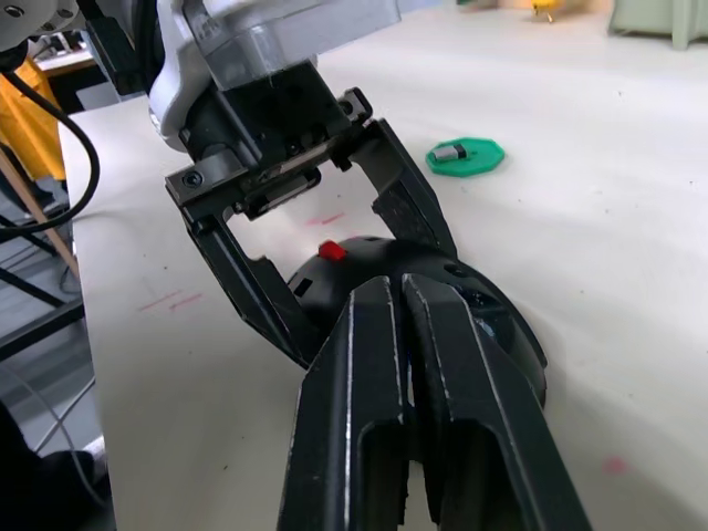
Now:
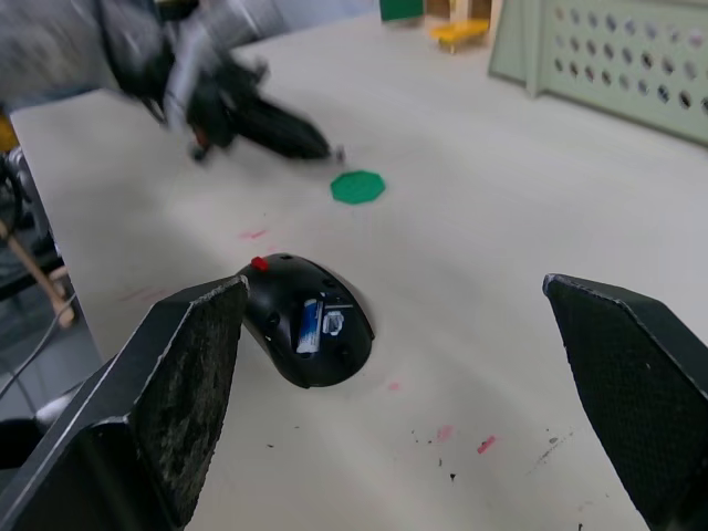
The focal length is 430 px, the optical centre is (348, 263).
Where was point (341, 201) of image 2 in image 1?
[445, 175]
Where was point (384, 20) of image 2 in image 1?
[459, 5]
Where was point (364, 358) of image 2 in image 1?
[539, 404]
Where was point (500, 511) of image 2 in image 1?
out of view
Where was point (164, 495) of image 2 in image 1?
on the gripper
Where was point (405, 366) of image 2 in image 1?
[621, 421]
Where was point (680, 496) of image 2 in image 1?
on the gripper
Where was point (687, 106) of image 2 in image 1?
out of view
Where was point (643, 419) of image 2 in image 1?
on the gripper
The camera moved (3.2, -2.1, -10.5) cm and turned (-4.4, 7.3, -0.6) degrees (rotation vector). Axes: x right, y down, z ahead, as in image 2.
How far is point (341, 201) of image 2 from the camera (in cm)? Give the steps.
Match in image 1: (445, 175)
Lens distortion: small
Corrected for the turn = (445, 175) rotated by (4.4, -7.3, 0.6) degrees = (391, 143)
Parallax in y = 143 - 201 = -58 px
Pixels from centre = 143 - 263 = -120 px
Depth = (focal length · move down - pixels from centre · move ahead) / parallax = (430 · (-2.1) - (-120) · (-10.5)) / (-58) = (-903 - 1260) / (-58) = -2163 / (-58) = 37.3 cm
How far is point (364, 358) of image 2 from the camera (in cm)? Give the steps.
Match in image 1: (539, 404)
Lens distortion: small
Corrected for the turn = (539, 404) rotated by (4.4, -7.3, 0.6) degrees = (472, 364)
Parallax in x = 472 - 364 = 108 px
Pixels from centre = 472 - 348 = 124 px
Depth = (focal length · move right - pixels from centre · move ahead) / parallax = (430 · 3.2 - 124 · (-10.5)) / 108 = (1376 - (-1302)) / 108 = 2678 / 108 = 24.8 cm
